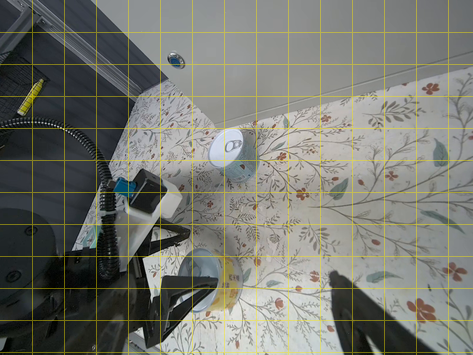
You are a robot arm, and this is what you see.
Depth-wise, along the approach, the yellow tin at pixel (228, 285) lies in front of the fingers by 11.4 cm.
